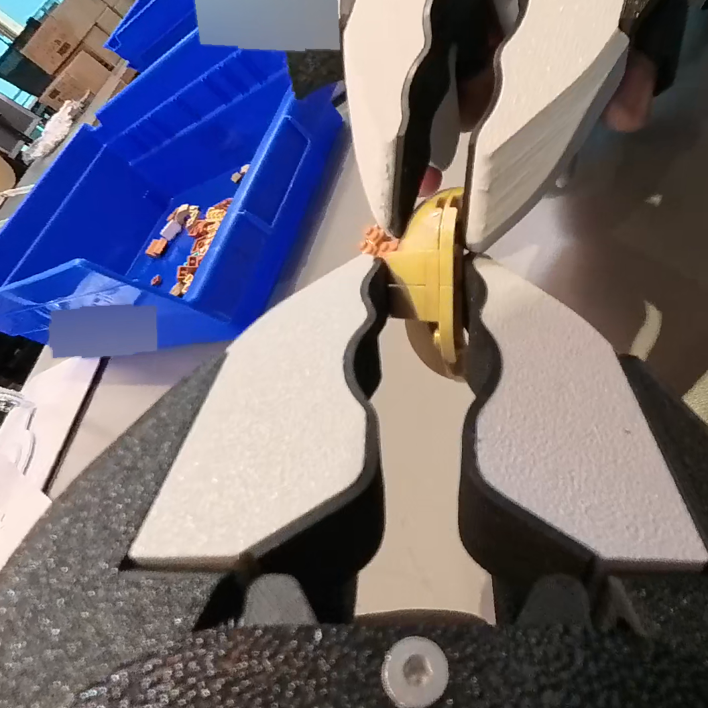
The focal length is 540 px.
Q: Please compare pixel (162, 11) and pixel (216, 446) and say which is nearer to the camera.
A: pixel (216, 446)
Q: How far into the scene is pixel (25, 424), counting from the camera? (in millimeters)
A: 526
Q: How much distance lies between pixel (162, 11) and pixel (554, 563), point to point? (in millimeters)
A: 690
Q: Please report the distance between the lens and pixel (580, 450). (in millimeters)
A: 74
